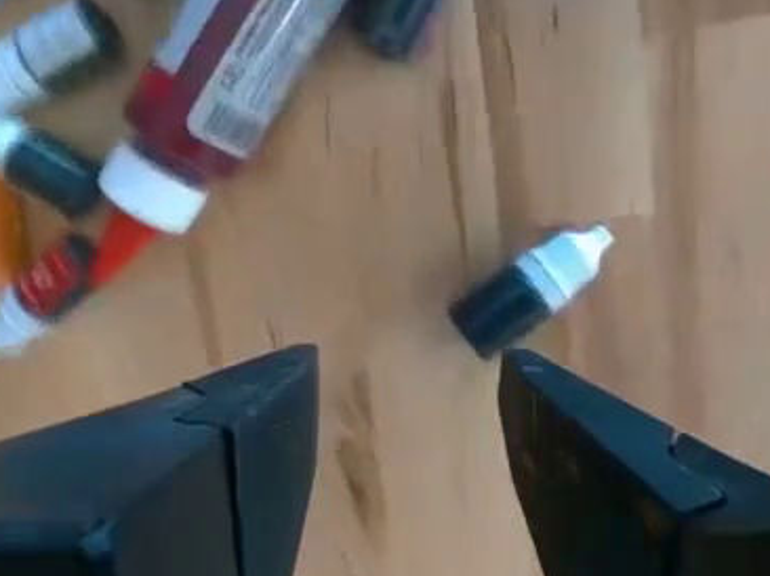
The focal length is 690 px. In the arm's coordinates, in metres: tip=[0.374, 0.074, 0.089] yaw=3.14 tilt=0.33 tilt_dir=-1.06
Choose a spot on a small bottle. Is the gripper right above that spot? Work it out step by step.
Small bottle: pixel (539, 284)
Going straight down, the gripper lands at: (444, 298)
Gap right in the image ≈ 0.026 m
Gap up in the image ≈ 0.006 m
Image right, in the arm's axes = (cos(yaw), sin(yaw)) = (cos(3.14), sin(3.14)) = (-1.000, 0.002)
Image up, in the arm's axes = (-sin(yaw), cos(yaw)) = (-0.002, -1.000)
Move = gap right × image right + gap up × image up = 0.026 × (-1.000, 0.002) + 0.006 × (-0.002, -1.000) = (-0.026, -0.006) m
Target = tip + move = (0.374, 0.074) + (-0.026, -0.006) = (0.348, 0.068) m
Length of the move = √((-0.026)² + (-0.006)²) = 0.027 m
Lined up (within 0.02 m)? 0.027 ≥ 0.02, so no
